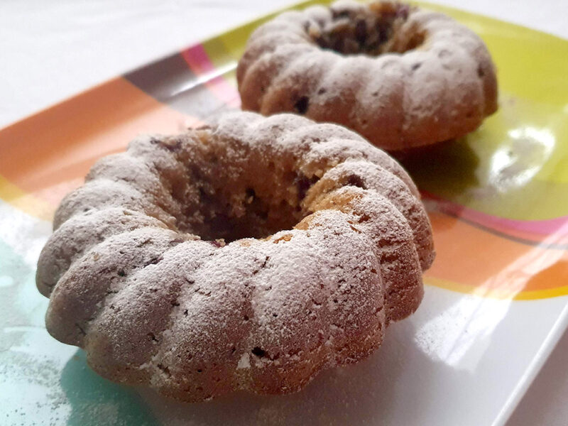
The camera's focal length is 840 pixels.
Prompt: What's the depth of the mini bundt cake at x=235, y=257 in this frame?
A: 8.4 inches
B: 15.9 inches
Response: A

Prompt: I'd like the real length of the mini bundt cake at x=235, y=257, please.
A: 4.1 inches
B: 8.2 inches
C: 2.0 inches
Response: A

